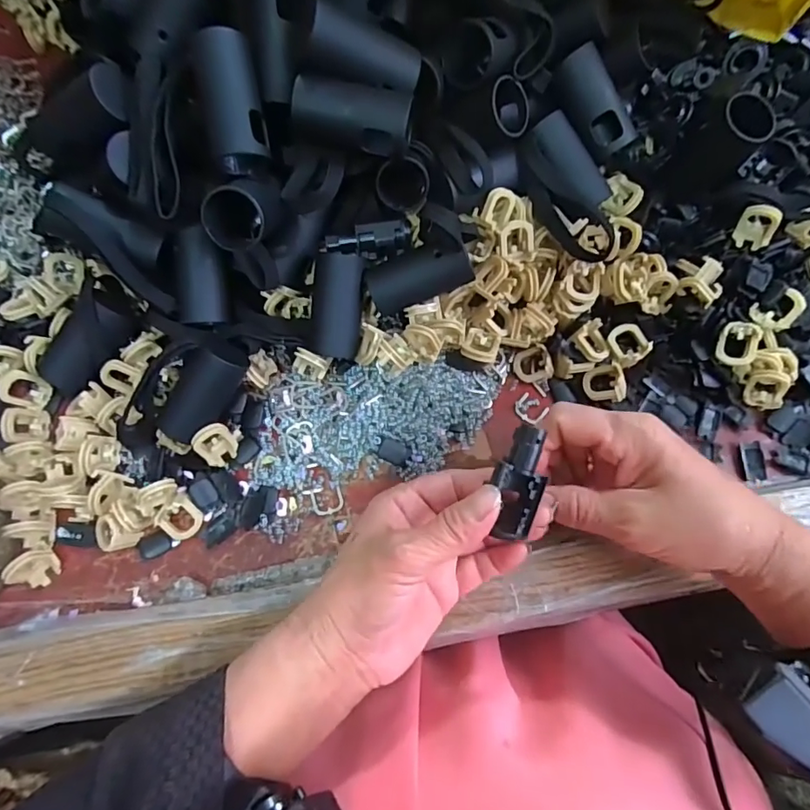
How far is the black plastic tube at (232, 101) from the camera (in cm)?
26.4
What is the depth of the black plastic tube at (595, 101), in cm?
30.0
